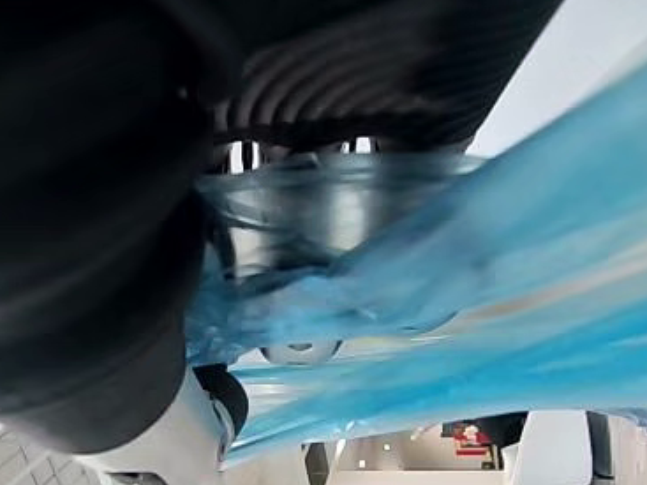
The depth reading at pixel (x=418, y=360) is 130 millimetres.
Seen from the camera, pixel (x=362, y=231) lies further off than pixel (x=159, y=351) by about 52 millimetres.
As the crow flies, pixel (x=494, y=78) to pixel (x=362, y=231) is 48 millimetres.
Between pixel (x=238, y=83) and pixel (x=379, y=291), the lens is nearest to pixel (x=238, y=83).
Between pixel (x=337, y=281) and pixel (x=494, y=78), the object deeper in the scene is pixel (x=337, y=281).
